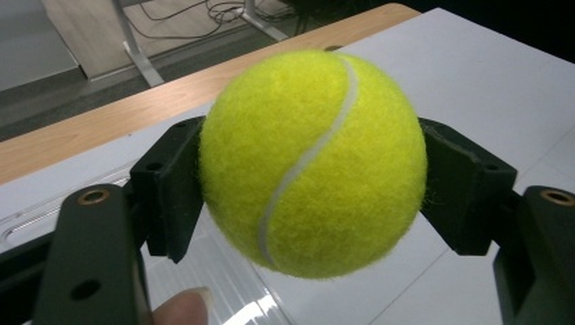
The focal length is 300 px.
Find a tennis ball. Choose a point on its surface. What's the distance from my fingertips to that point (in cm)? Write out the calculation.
Where the fingertips would meet: pixel (300, 149), depth ≈ 10.8 cm
Tennis ball: pixel (313, 161), depth ≈ 7.3 cm
Forward = object depth - fingertip depth = 7.3 - 10.8 = -3.5 cm
Right of the fingertips ≈ 0.2 cm
Down from the fingertips ≈ 0.4 cm
Straight-line distance = sqrt(forward^2 + right^2 + down^2) = sqrt((-3.5)^2 + 0.2^2 + 0.4^2) = 3.5 cm
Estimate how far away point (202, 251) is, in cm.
24.4
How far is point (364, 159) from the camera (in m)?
0.07
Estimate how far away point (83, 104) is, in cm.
144.4
